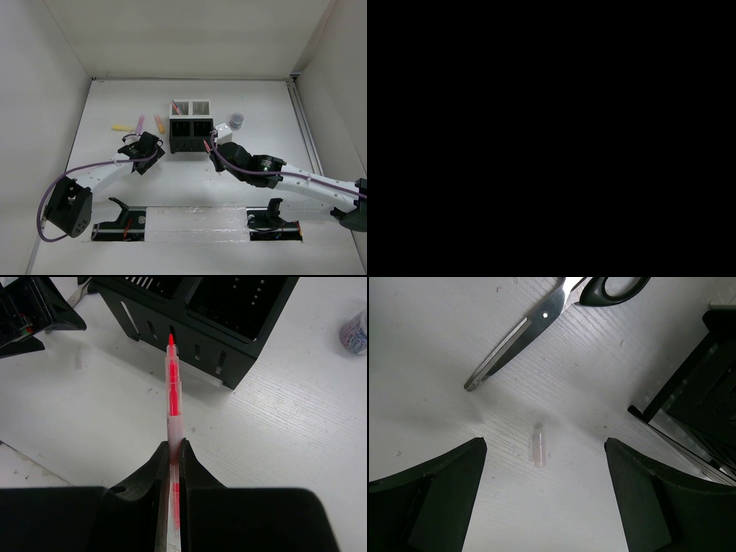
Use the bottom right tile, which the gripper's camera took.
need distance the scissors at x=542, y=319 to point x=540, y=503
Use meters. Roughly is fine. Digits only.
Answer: 0.16
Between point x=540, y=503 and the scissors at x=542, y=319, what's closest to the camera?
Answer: scissors at x=542, y=319
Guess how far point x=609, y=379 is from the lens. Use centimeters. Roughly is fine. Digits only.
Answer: 18
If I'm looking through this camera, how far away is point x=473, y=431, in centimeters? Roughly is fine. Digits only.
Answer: 17
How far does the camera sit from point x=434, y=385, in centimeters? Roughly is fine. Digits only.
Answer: 14
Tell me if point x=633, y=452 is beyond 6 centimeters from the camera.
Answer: Yep
